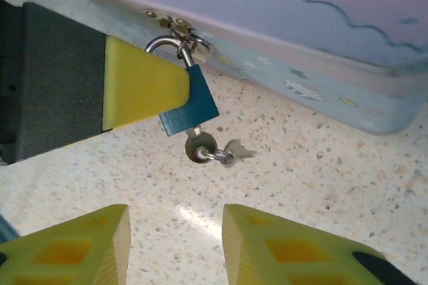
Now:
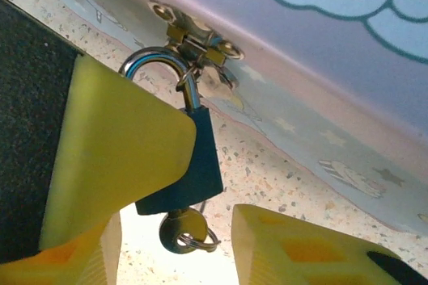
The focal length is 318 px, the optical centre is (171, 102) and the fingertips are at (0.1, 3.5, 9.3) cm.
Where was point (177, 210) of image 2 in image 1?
[191, 133]
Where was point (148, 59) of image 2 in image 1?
[157, 43]
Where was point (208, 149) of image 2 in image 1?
[202, 89]
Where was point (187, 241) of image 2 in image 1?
[206, 154]
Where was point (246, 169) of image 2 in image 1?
[283, 128]
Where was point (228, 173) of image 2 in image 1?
[269, 135]
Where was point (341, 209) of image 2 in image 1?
[371, 146]
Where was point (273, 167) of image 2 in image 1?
[305, 121]
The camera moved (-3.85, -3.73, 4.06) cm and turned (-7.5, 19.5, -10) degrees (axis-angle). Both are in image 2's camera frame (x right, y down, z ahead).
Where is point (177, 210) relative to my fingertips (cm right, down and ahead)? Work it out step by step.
In image 1: (191, 133)
Lens distortion: small
With the camera's turn undone = (191, 133) rotated by (7.5, -19.5, 10) degrees = (79, 85)
Parallax in y = 85 - 210 = -125 px
Pixels from centre = 85 - 102 = -17 px
Depth = (focal length · move down - pixels from centre · move ahead) / parallax = (318 · (-3.73) - (-17) · 4.06) / (-125) = (-1186.14 - (-69.02)) / (-125) = -1117.12 / (-125) = 8.9 cm
Right of the camera = (x - centre x) · depth / focal length = (177 - 171) · 8.9 / 318 = 0.2 cm
Down from the camera = (y - centre y) · depth / focal length = (210 - 102) · 8.9 / 318 = 3.0 cm
From the fingertips = (right, down, depth) - fingertips = (0.2, 3.0, 8.9) - (0.1, 3.5, 9.3) = (0.1, -0.5, -0.4) cm
If I closed now, would that point be between the fingertips? yes
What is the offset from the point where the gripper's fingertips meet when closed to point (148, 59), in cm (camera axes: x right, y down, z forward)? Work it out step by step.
In image 1: (157, 43)
Lens distortion: small
With the camera's turn undone = (157, 43) rotated by (7.5, -19.5, 10) degrees = (56, -20)
Parallax in x = 56 - 148 = -92 px
Pixels from centre = 56 - 171 = -115 px
Depth = (focal length · move right - pixels from centre · move ahead) / parallax = (318 · (-3.85) - (-115) · 4.06) / (-92) = (-1224.3 - (-466.9)) / (-92) = -757.4 / (-92) = 8.2 cm
Right of the camera = (x - centre x) · depth / focal length = (148 - 171) · 8.2 / 318 = -0.6 cm
Down from the camera = (y - centre y) · depth / focal length = (59 - 102) · 8.2 / 318 = -1.1 cm
From the fingertips = (right, down, depth) - fingertips = (-0.6, -1.1, 8.2) - (0.1, 3.5, 9.3) = (-0.7, -4.6, -1.1) cm
If I closed now, would that point be between the fingertips? no
